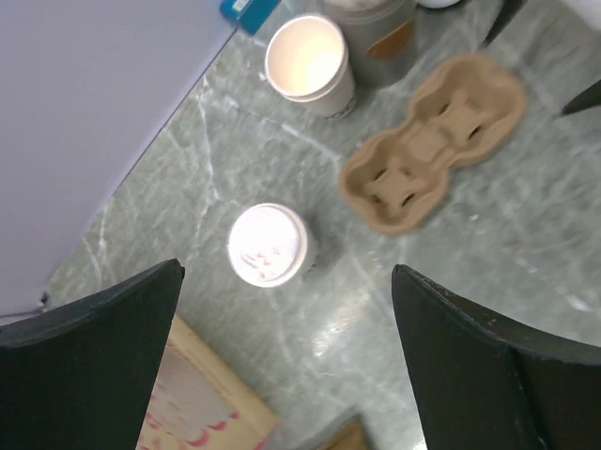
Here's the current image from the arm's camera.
Should the hand be moved left or right to match up with the cup at (307, 69)?
My answer: right.
How far must the end effector move forward until its tips are level with the cup at (307, 69)?
29.8 centimetres ahead.
